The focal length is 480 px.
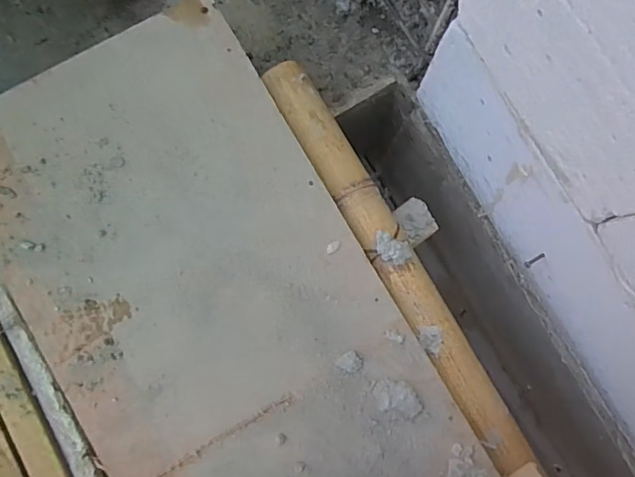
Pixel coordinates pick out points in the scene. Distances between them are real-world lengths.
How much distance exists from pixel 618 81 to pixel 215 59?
1.446ft

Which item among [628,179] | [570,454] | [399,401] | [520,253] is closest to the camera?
[628,179]

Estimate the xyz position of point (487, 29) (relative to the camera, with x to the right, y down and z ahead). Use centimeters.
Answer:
(15.2, -18.6, 42.5)

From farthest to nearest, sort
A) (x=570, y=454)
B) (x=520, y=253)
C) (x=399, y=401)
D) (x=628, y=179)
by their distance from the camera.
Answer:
(x=570, y=454), (x=520, y=253), (x=399, y=401), (x=628, y=179)

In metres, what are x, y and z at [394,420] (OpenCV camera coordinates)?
(0.088, 0.206, 0.539)

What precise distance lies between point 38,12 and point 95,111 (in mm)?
250

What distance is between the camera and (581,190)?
0.423 metres

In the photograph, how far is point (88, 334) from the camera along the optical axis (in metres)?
0.552

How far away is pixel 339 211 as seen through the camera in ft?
1.898

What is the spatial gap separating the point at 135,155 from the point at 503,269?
518 millimetres

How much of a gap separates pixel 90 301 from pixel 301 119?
13.08 inches

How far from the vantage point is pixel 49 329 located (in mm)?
548

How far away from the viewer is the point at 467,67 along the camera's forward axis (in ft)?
1.602

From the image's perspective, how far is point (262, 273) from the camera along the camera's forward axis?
22.12 inches

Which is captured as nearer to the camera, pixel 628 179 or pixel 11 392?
pixel 628 179

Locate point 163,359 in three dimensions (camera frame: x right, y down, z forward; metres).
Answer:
(-0.180, 0.141, 0.554)

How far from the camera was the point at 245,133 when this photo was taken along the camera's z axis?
0.583 metres

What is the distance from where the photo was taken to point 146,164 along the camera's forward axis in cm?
57.2

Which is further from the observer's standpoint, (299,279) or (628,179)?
(299,279)

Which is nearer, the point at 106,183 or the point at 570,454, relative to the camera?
the point at 106,183

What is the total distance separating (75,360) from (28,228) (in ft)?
0.532

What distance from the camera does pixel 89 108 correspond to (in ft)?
1.884

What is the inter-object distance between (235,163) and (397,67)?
282 mm
